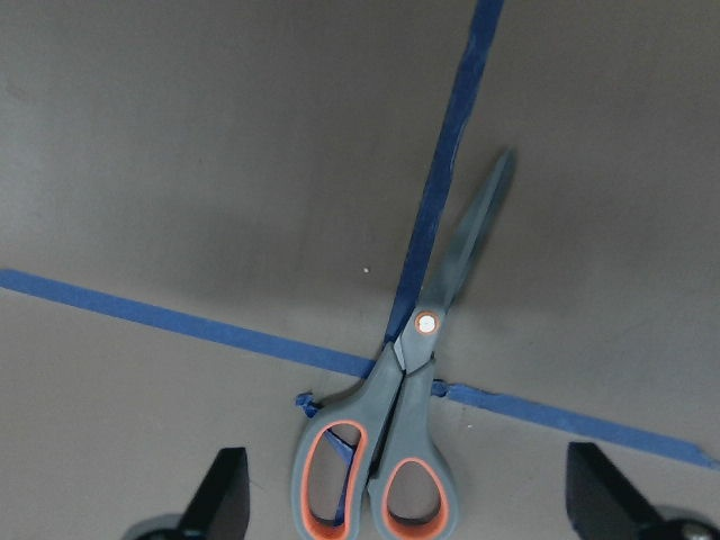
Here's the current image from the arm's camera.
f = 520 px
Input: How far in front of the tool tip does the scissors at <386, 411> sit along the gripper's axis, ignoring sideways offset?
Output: 49 mm
